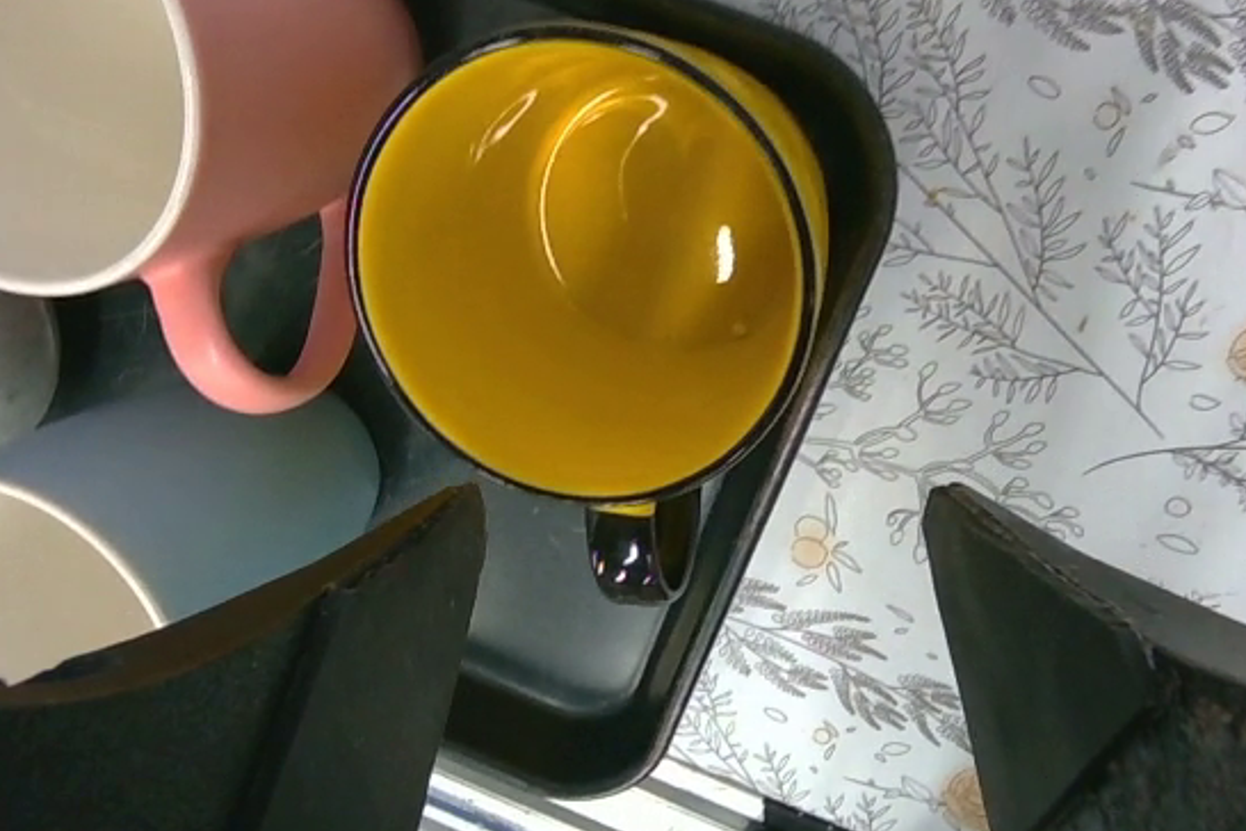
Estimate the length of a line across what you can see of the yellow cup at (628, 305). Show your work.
True span: about 8.7 cm
Endpoints: (365, 156), (787, 396)
Apparent span = sqrt((787 - 365)^2 + (396 - 156)^2) = 485 px
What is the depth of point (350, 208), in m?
0.16
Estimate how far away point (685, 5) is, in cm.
20.5
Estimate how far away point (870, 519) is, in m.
0.26
